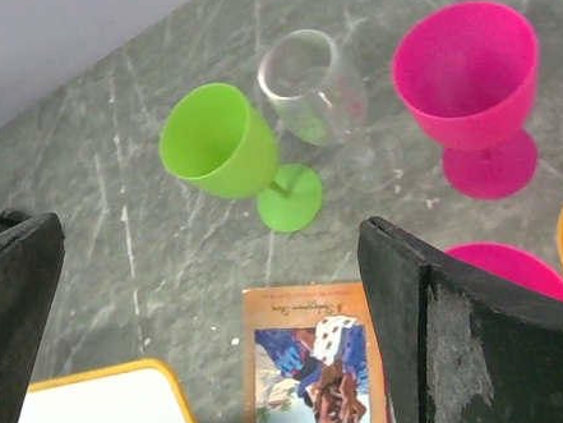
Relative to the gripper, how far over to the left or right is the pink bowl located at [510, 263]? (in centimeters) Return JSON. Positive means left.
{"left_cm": -15.1}
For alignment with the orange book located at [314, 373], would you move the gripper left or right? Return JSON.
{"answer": "right"}
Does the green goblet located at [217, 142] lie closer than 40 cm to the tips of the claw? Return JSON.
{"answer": true}
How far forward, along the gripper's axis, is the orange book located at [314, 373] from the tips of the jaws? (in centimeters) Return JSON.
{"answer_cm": 5.5}
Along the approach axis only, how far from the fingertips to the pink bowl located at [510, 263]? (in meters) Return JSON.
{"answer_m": 0.045}
